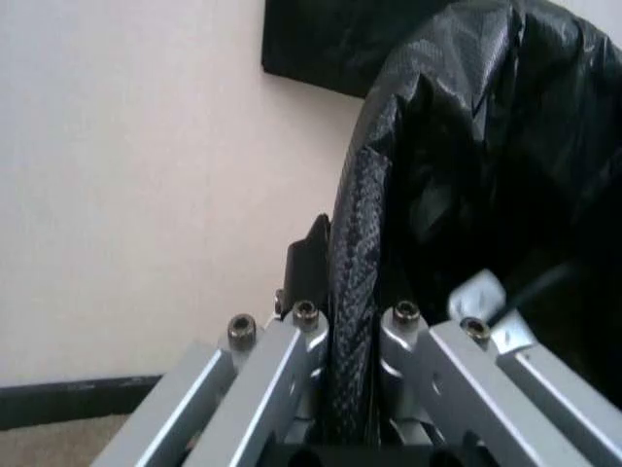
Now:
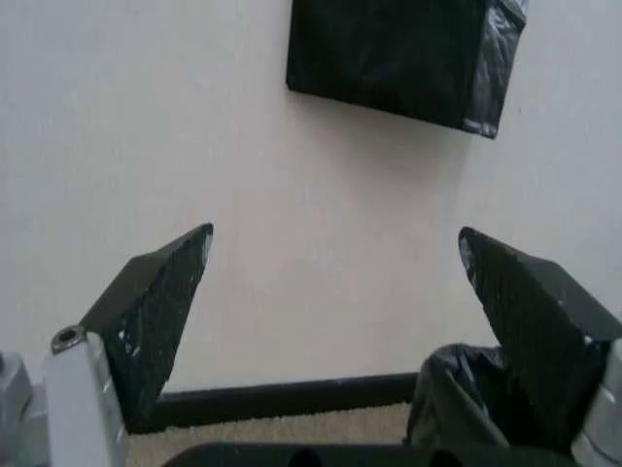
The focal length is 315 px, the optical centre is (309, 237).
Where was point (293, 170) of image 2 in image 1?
[271, 158]
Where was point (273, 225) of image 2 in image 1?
[250, 214]
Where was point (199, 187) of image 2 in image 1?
[169, 175]
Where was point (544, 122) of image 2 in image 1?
hidden
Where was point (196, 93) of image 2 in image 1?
[161, 76]
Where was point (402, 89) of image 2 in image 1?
hidden
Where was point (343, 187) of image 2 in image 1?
[325, 176]
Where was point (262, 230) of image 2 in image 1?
[239, 218]
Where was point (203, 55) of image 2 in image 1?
[167, 34]
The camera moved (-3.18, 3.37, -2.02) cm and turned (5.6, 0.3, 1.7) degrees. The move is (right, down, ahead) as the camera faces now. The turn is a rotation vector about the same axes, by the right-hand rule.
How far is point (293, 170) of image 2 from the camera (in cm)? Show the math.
Same point in image 1: (271, 158)
Lens distortion: small, but non-square pixels can throw off triangulation
Estimated depth ≈ 42.7 cm
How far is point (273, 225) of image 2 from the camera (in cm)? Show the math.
Same point in image 1: (250, 214)
Lens distortion: small
Corrected for the turn = (250, 214) rotated by (-5.6, -0.3, -1.7) degrees = (248, 247)
Parallax in x = 248 − 273 = -25 px
Pixels from centre = 248 − 309 = -61 px
Depth = (focal length × move right − pixels from centre × move ahead) ÷ parallax = (315 × (-3.18) − (-61) × (-2.02)) ÷ (-25) = (-1001.7 − 123.22) ÷ (-25) = -1124.92 ÷ (-25) = 45.0 cm
